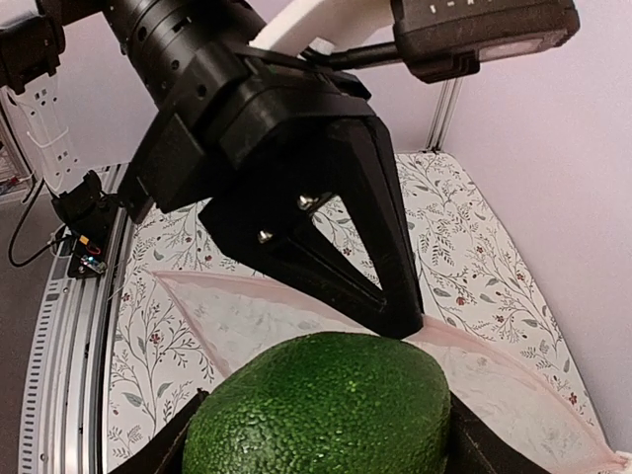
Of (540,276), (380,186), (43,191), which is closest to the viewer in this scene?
(380,186)

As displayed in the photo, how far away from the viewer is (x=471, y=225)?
0.607 metres

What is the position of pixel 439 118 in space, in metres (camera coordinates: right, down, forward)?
(0.300, -0.286, 0.755)

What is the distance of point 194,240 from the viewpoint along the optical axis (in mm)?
545

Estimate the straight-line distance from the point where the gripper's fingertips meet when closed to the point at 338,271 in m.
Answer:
0.051

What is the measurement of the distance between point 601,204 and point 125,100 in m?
0.877

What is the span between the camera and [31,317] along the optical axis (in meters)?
0.410

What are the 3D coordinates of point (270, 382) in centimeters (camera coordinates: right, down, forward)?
(-0.9, 2.9, 6.0)

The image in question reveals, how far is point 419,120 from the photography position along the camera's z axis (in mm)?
769

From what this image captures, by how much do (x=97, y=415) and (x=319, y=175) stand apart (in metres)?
0.459

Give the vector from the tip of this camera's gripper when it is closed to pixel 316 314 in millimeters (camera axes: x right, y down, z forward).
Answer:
(-3, 61, 376)

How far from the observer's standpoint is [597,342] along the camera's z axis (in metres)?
0.385

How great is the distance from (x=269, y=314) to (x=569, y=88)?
0.585 meters

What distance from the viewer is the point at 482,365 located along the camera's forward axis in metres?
0.420

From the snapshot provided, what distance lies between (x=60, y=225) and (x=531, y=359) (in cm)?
88.3

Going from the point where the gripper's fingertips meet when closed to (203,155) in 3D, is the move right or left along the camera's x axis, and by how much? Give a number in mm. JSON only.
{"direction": "left", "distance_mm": 29}

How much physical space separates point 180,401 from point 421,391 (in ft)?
1.328

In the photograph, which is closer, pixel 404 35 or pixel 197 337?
pixel 404 35

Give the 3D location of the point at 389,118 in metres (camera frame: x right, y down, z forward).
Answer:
(0.170, -0.274, 0.748)

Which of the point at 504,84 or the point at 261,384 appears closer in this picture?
the point at 261,384

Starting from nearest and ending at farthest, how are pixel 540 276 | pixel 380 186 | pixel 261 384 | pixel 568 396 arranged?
pixel 261 384
pixel 380 186
pixel 568 396
pixel 540 276

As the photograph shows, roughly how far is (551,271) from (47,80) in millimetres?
800

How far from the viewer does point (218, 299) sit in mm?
474

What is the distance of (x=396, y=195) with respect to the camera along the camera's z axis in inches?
4.57

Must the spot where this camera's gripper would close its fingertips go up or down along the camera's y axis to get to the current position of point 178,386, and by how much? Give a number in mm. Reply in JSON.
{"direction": "down", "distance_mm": 145}

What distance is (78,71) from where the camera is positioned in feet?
1.632

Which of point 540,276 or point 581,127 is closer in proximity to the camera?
point 581,127
